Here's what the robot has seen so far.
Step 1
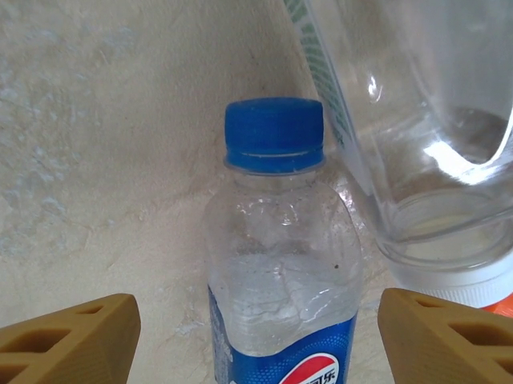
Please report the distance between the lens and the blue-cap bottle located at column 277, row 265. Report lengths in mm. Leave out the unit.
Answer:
93
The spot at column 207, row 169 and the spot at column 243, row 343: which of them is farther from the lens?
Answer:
spot at column 207, row 169
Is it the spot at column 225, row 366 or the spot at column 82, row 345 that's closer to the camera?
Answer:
spot at column 82, row 345
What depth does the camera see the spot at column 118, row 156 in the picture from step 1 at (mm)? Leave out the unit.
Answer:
132
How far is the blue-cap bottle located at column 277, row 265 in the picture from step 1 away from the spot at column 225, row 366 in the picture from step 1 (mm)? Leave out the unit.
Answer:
46
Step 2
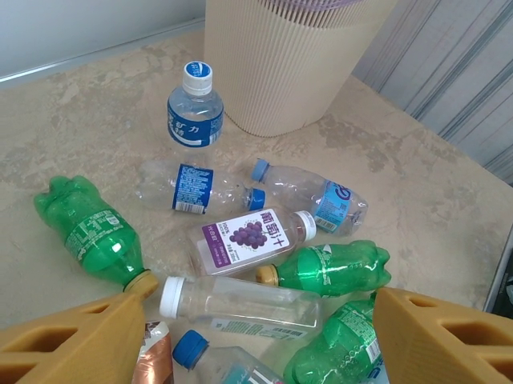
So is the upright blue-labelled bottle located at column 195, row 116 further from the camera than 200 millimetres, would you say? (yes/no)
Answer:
Yes.
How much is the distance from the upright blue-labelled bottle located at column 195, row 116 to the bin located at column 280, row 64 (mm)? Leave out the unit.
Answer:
134
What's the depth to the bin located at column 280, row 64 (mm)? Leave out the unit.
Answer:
392
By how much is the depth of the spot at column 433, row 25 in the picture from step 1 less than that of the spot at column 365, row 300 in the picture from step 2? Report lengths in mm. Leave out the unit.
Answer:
247
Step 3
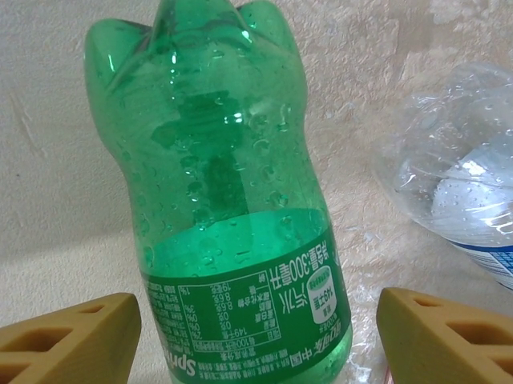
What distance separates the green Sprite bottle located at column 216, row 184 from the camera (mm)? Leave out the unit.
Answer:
74
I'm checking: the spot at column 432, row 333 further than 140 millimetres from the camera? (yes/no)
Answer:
No.
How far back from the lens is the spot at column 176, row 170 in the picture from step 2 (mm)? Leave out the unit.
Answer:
372
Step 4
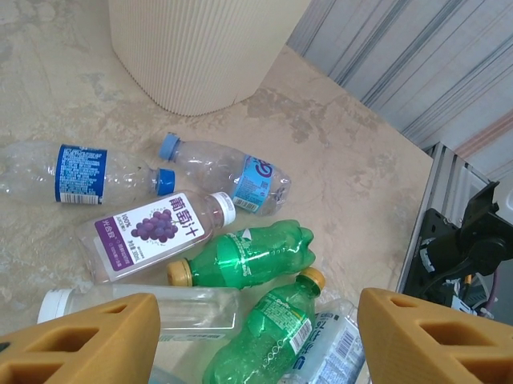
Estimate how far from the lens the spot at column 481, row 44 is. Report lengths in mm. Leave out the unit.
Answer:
537
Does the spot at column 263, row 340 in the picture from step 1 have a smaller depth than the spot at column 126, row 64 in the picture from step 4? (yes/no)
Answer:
Yes.
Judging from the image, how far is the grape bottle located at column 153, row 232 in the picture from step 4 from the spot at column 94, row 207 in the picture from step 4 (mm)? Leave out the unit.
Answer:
83
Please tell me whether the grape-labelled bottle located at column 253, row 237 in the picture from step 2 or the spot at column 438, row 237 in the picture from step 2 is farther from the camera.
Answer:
spot at column 438, row 237 in the picture from step 2
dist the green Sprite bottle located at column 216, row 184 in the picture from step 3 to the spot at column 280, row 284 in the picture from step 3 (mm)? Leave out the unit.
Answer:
28
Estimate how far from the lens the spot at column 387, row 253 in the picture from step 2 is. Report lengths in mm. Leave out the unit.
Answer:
373
